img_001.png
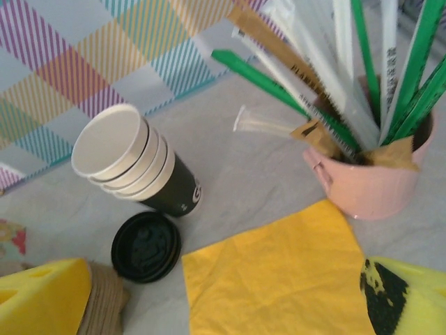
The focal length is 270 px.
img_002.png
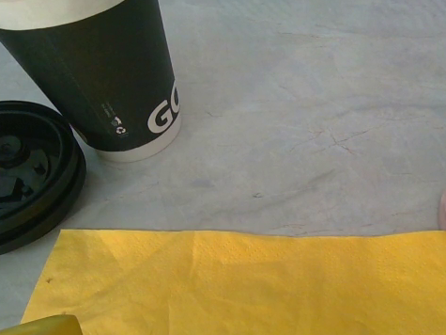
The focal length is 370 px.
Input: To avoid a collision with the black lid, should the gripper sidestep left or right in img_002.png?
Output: right
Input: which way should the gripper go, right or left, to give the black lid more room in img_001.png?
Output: right
